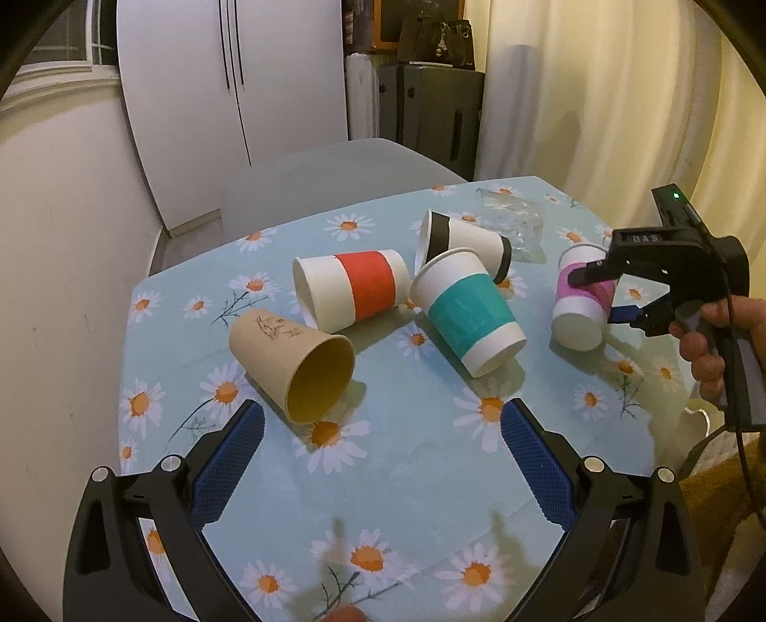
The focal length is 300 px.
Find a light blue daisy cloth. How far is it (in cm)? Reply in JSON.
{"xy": [397, 506], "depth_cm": 17.4}
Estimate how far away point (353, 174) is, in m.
0.584
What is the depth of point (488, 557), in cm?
14.5
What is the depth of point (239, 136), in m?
1.032
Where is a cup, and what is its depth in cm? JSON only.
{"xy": [453, 288], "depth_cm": 22.5}
